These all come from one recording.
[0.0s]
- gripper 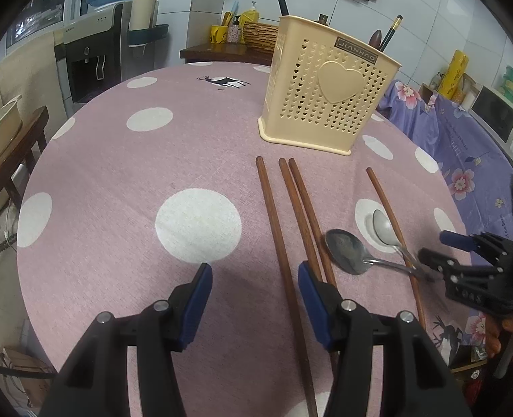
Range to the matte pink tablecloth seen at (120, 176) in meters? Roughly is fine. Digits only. 0.17
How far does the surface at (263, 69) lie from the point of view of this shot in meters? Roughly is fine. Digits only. 0.50
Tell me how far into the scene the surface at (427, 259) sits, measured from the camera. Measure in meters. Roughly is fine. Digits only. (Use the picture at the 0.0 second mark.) 0.16
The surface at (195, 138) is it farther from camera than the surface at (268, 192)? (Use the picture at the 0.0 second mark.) yes
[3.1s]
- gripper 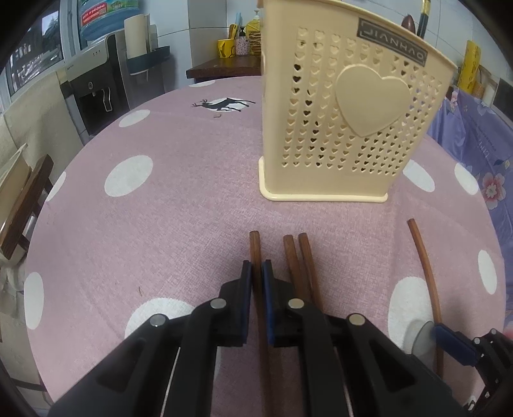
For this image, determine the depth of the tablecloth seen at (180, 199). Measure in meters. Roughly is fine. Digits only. 0.17
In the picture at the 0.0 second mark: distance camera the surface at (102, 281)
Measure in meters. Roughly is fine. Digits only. 0.11
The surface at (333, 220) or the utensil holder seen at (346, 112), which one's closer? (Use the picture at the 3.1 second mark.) utensil holder seen at (346, 112)
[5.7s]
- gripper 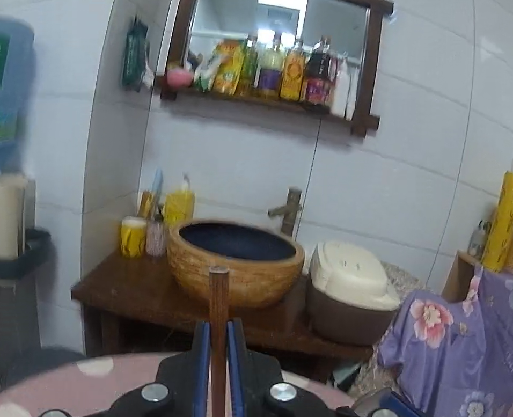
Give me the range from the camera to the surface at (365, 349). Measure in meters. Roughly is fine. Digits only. 0.75
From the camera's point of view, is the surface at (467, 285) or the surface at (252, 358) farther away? surface at (467, 285)
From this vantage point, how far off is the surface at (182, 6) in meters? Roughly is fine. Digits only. 1.00
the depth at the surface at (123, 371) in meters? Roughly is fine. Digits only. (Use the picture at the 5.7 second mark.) 0.50
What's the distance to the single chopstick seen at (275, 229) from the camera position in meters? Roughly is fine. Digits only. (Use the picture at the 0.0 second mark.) 0.17
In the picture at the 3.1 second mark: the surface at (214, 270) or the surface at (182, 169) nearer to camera surface at (214, 270)
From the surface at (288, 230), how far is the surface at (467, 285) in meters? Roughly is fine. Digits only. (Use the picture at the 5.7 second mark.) 0.78
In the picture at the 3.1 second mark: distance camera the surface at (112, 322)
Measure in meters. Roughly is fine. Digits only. 0.10
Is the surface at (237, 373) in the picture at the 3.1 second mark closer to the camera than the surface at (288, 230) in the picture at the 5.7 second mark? yes
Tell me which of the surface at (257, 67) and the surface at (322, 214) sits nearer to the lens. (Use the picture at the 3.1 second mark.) surface at (322, 214)
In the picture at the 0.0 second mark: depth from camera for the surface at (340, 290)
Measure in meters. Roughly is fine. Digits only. 0.14
